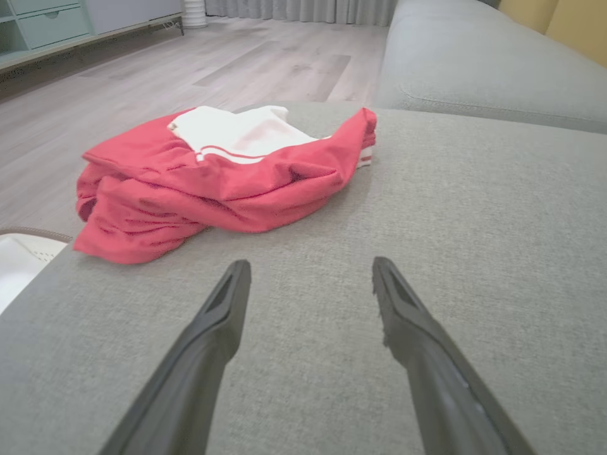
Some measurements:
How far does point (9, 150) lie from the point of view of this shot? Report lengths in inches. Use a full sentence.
Point (9, 150) has a depth from the camera of 43.6 inches.
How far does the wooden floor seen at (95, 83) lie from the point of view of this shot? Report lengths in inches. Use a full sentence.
The wooden floor seen at (95, 83) has a depth from the camera of 66.0 inches.
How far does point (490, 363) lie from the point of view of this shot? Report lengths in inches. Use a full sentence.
Point (490, 363) has a depth from the camera of 5.9 inches.
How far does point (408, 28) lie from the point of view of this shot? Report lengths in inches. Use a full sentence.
Point (408, 28) has a depth from the camera of 42.3 inches.
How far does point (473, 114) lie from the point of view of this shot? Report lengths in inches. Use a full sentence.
Point (473, 114) has a depth from the camera of 21.3 inches.
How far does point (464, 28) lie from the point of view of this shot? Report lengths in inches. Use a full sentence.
Point (464, 28) has a depth from the camera of 37.2 inches.
